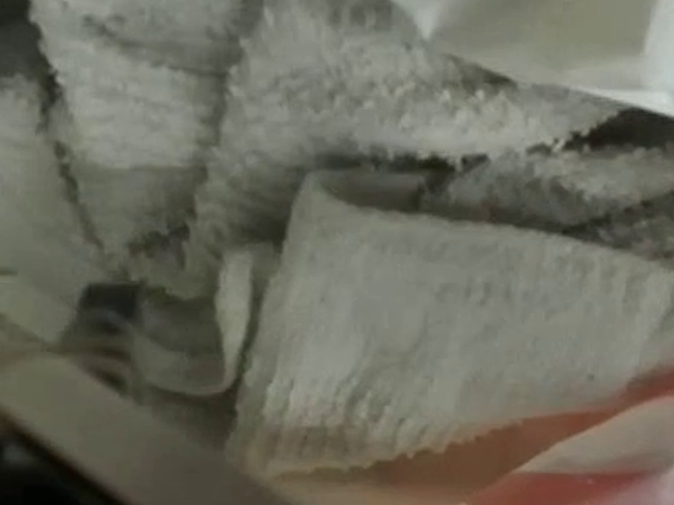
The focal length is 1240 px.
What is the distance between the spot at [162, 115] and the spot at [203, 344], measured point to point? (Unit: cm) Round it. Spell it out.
Five centimetres
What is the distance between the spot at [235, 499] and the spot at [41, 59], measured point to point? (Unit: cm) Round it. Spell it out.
Thirteen centimetres
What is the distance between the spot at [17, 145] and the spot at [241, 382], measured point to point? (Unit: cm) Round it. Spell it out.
Six centimetres
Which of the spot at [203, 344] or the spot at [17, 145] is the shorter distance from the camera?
The spot at [17, 145]
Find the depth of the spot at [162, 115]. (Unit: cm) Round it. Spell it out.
Twenty-one centimetres
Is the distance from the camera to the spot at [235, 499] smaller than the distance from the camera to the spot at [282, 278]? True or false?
True
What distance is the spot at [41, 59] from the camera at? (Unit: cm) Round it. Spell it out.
Twenty-one centimetres
